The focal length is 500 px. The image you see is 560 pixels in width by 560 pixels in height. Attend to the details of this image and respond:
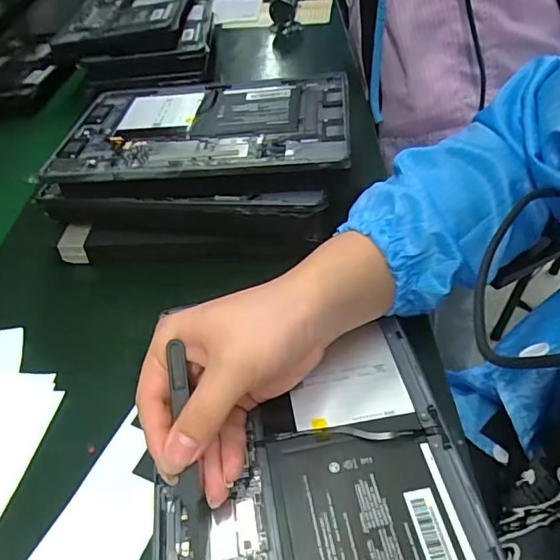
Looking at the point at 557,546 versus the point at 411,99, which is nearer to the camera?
the point at 557,546

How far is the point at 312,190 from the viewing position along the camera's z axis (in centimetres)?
40.8

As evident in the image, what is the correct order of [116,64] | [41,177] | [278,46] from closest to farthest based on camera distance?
[41,177] < [116,64] < [278,46]

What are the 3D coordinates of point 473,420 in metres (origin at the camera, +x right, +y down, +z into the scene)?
(0.188, 0.136, 0.486)

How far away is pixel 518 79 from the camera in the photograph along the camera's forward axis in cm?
35.4

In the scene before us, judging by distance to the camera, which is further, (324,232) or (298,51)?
(298,51)

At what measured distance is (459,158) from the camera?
0.33 meters

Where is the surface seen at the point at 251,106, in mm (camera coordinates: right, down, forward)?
(-27, -166, 472)

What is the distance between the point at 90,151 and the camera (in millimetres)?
436

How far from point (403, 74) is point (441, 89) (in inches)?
1.94

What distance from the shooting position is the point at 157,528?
25.8 centimetres

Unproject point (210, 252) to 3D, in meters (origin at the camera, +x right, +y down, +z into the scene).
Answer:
(-0.062, -0.024, 0.439)

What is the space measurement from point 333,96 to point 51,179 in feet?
0.86

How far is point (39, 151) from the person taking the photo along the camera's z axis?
0.80 metres

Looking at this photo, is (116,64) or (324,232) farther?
(116,64)

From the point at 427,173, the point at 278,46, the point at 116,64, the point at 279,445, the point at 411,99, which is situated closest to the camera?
the point at 279,445

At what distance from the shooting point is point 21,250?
43.0 cm

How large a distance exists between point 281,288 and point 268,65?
593mm

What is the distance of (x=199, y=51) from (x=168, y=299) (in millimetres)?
392

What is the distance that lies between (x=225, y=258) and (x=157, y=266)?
0.210 ft

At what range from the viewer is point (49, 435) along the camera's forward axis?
33.8cm

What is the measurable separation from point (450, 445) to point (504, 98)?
0.794ft

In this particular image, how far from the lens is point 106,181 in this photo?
0.40 meters
